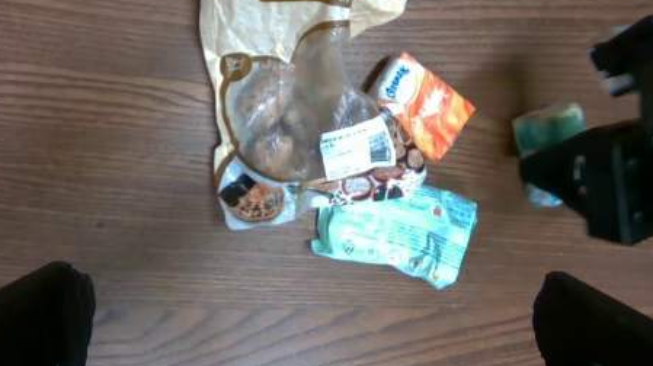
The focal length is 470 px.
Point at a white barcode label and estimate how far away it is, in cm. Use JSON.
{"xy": [357, 147], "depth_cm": 30.8}
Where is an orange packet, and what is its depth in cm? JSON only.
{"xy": [431, 109], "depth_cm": 35.0}
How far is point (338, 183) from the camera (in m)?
0.322
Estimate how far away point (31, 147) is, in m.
0.310
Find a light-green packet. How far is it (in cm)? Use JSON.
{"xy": [405, 233], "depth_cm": 34.5}
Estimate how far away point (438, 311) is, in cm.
38.2
